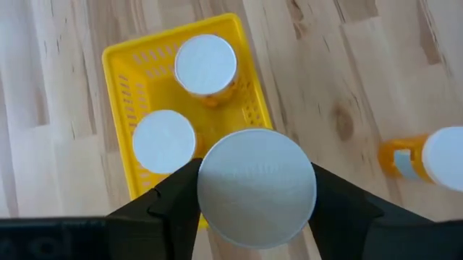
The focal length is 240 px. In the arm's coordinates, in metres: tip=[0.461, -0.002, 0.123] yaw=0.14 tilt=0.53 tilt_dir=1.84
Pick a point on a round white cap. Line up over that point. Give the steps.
Round white cap: at (257, 183)
Going straight down, the gripper lands at: (254, 172)
Offset right in the picture ≈ 0.000 m
Offset up in the picture ≈ -0.004 m
Picture right, in the arm's axes = (cos(yaw), sin(yaw)) = (cos(0.14), sin(0.14)) = (0.990, 0.140)
Picture up, in the arm's axes = (-sin(yaw), cos(yaw)) = (-0.140, 0.990)
Move = offset right × picture right + offset up × picture up = 0.000 × (0.990, 0.140) + (-0.004) × (-0.140, 0.990) = (0.001, -0.004) m
Target = tip + move = (0.461, -0.002) + (0.001, -0.004) = (0.462, -0.006) m
Length of the move = √(0.001² + (-0.004)²) = 0.004 m
Lined up to begin with (within 0.02 m)? 0.004 < 0.02, so yes
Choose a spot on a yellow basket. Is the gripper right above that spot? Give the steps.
Yellow basket: at (145, 90)
Going straight down, the gripper lands at: (254, 172)
Offset right in the picture ≈ -0.105 m
Offset up in the picture ≈ 0.080 m
Picture right, in the arm's axes = (cos(yaw), sin(yaw)) = (cos(0.14), sin(0.14)) = (0.990, 0.140)
Picture up, in the arm's axes = (-sin(yaw), cos(yaw)) = (-0.140, 0.990)
Move = offset right × picture right + offset up × picture up = -0.105 × (0.990, 0.140) + 0.080 × (-0.140, 0.990) = (-0.115, 0.065) m
Target = tip + move = (0.461, -0.002) + (-0.115, 0.065) = (0.346, 0.063) m
Length of the move = √((-0.115)² + 0.065²) = 0.132 m
Lined up (within 0.02 m)? 0.132 ≥ 0.02, so no
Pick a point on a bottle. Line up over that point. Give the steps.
Bottle: at (423, 157)
Going straight down, the gripper lands at: (254, 172)
Offset right in the picture ≈ 0.120 m
Offset up in the picture ≈ 0.010 m
Picture right, in the arm's axes = (cos(yaw), sin(yaw)) = (cos(0.14), sin(0.14)) = (0.990, 0.140)
Picture up, in the arm's axes = (-sin(yaw), cos(yaw)) = (-0.140, 0.990)
Move = offset right × picture right + offset up × picture up = 0.120 × (0.990, 0.140) + 0.010 × (-0.140, 0.990) = (0.117, 0.027) m
Target = tip + move = (0.461, -0.002) + (0.117, 0.027) = (0.578, 0.025) m
Length of the move = √(0.117² + 0.027²) = 0.120 m
Lined up to begin with (within 0.02 m)? 0.120 ≥ 0.02, so no
